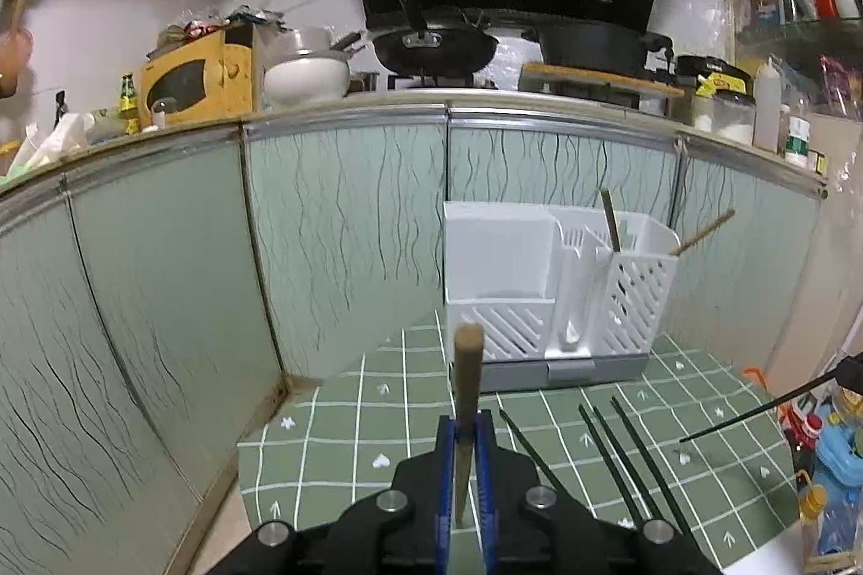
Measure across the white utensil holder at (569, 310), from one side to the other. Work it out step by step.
Actual size ≈ 19.4 cm
Opposite edges: (558, 385), (562, 207)
Size in the image = √((562 - 558)² + (385 - 207)²) = 178 px
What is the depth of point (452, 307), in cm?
34.8
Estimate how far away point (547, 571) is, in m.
0.063
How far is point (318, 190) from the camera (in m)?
0.694
